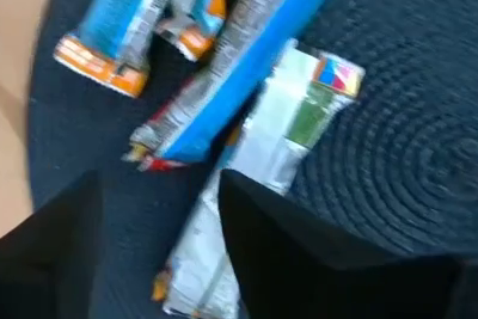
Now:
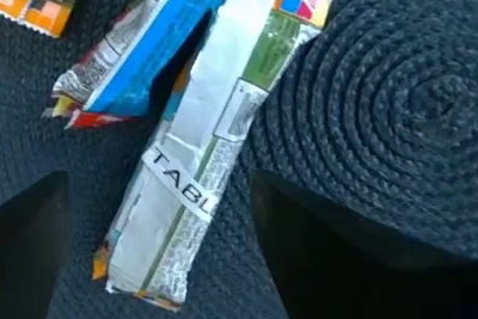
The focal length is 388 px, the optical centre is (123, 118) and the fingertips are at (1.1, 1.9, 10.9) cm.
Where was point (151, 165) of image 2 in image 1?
[208, 203]
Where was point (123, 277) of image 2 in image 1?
[181, 299]
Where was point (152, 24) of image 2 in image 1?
[216, 94]
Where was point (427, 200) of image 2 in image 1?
[452, 245]
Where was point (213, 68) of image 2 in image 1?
[262, 128]
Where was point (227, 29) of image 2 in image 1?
[274, 96]
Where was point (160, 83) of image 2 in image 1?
[218, 138]
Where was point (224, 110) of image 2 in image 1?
[271, 162]
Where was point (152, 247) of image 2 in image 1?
[208, 273]
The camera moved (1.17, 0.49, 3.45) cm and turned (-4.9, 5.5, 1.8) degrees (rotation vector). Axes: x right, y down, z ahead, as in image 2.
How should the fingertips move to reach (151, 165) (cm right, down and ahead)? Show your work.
Match in image 1: (208, 203)
Lens distortion: small
With the camera's turn undone = (208, 203) rotated by (4.9, -5.5, -1.8) degrees = (171, 166)
Shift in x = 171 − 151 = 20 px
Pixels from centre = 171 − 123 = 48 px
Depth = (focal length × move right − pixels from centre × move ahead) / shift = (388 × 1.17 − 48 × 3.45) / 20 = (453.96 − 165.6) / 20 = 288.36 / 20 = 14.4 cm
Right of the camera = (x − centre x) × depth / focal length = (151 − 123) × 14.4 / 388 = 1.0 cm
Down from the camera = (y − centre y) × depth / focal length = (165 − 118) × 14.4 / 388 = 1.7 cm
Offset = (right, down, depth) − fingertips = (1.0, 1.7, 14.4) − (1.1, 1.9, 10.9) = (-0.1, -0.2, 3.5) cm
If I closed now, would that point be between the fingertips? no
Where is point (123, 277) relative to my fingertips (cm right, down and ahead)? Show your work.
Match in image 1: (181, 299)
Lens distortion: small
With the camera's turn undone = (181, 299) rotated by (4.9, -5.5, -1.8) degrees = (147, 257)
Shift in x = 147 − 123 = 24 px
Pixels from centre = 147 − 123 = 24 px
Depth = (focal length × move right − pixels from centre × move ahead) / shift = (388 × 1.17 − 24 × 3.45) / 24 = (453.96 − 82.8) / 24 = 371.16 / 24 = 15.5 cm
Right of the camera = (x − centre x) × depth / focal length = (123 − 123) × 15.5 / 388 = 0.0 cm
Down from the camera = (y − centre y) × depth / focal length = (277 − 118) × 15.5 / 388 = 6.4 cm
Offset = (right, down, depth) − fingertips = (0.0, 6.4, 15.5) − (1.1, 1.9, 10.9) = (-1.1, 4.5, 4.6) cm
If I closed now, would that point be between the fingertips? no
